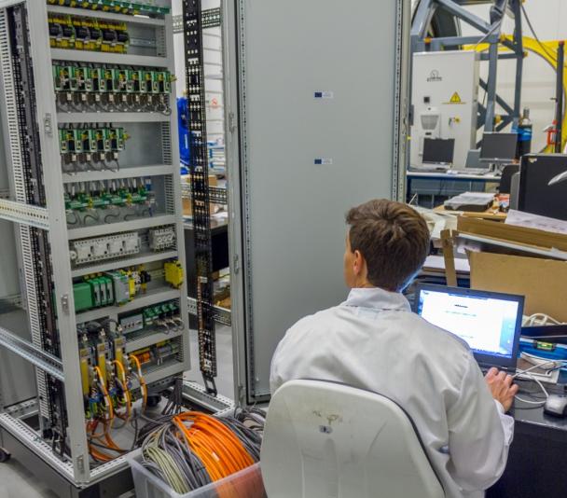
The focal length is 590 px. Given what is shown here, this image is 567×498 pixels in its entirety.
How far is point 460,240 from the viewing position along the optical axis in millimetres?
2355

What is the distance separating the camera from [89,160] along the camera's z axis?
2.56 m

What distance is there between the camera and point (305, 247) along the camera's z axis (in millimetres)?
3064

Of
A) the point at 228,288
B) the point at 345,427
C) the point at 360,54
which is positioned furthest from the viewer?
the point at 228,288

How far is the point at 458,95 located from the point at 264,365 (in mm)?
5123

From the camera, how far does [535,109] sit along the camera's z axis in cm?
852

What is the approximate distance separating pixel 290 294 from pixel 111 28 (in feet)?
5.02

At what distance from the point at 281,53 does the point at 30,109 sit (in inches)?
46.4

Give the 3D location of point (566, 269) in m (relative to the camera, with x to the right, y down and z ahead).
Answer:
(1.05, 0.08, 2.18)

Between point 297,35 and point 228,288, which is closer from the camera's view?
point 297,35

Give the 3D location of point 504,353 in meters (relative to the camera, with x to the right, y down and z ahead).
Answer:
(0.74, 0.35, 1.99)

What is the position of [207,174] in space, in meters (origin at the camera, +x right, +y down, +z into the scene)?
(-0.37, -0.36, 2.86)

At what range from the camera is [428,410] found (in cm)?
124

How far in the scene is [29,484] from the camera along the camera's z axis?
2684mm

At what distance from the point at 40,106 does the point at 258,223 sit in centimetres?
120

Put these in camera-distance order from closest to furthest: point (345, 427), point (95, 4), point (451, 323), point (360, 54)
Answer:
point (345, 427) < point (451, 323) < point (95, 4) < point (360, 54)

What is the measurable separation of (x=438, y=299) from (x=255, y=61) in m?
1.45

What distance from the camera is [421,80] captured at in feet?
23.4

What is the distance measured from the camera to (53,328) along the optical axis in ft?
8.12

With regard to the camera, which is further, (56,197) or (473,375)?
(56,197)

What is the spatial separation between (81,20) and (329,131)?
1.24m

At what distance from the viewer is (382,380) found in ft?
4.11

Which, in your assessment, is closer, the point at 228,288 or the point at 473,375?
the point at 473,375
